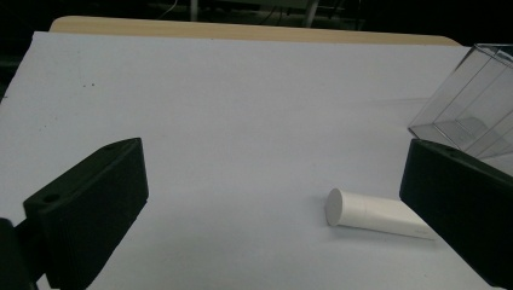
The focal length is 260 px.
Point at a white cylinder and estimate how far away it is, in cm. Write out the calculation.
Position in the image: (372, 214)
Endpoints: (379, 231), (384, 199)
Size in pixels = sqrt((384 - 379)^2 + (231 - 199)^2) = 32 px
True size ≈ 2.4 cm
Distance from the camera = focal length * true size / size in pixels = 260 * 2.4 / 32 = 19.5 cm
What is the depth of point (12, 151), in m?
0.19
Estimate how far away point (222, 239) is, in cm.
17.7
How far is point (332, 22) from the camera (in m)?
2.25
